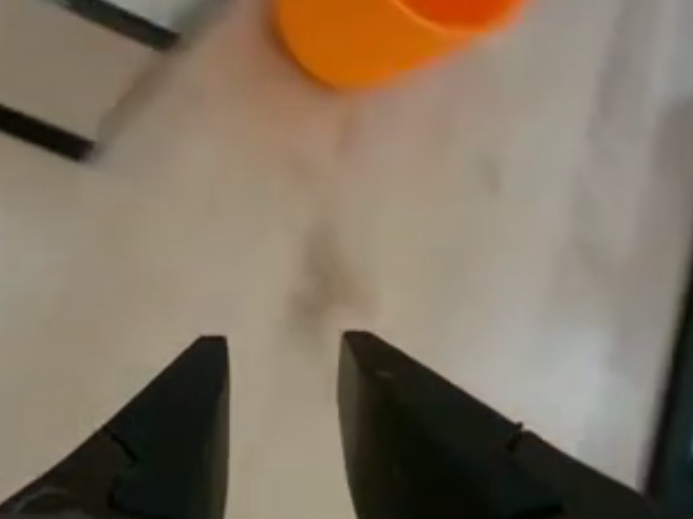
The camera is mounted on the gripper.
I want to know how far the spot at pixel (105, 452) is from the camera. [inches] That's 2.6 inches.
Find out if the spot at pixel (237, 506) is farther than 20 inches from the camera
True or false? false
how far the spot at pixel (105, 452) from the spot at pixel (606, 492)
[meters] About 0.042 meters apart.
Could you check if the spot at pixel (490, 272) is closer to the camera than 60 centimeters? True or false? true
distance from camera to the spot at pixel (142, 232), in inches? 12.7 inches.
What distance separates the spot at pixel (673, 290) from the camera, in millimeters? The spot at pixel (673, 290) sits about 479 millimeters away.
